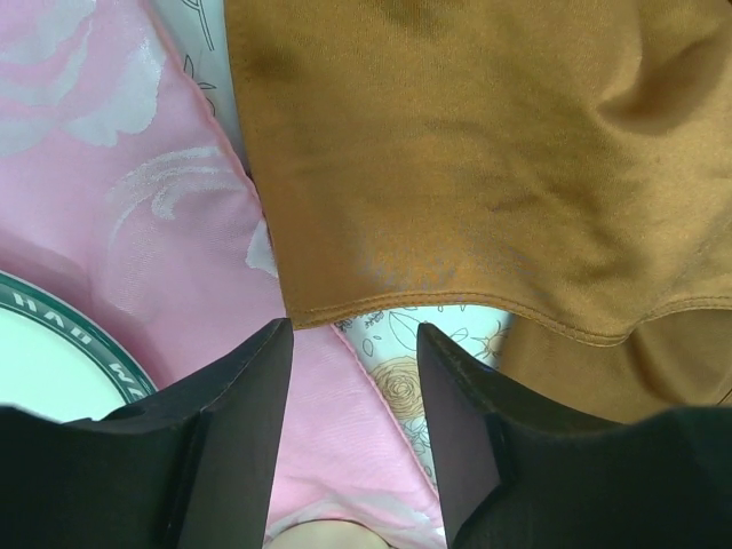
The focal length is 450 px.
- I'd like to know which is nearer the camera: point (380, 517) or point (243, 24).
- Point (243, 24)
- For this image, determine the depth of point (463, 364).
- 4.1 inches
- Give an estimate of the distance between point (174, 65) and point (243, 24).
- 1.2 inches
- Find the depth of point (683, 357).
- 8.4 inches
- how far is point (463, 364) from point (407, 106) in real life
- 4.2 inches
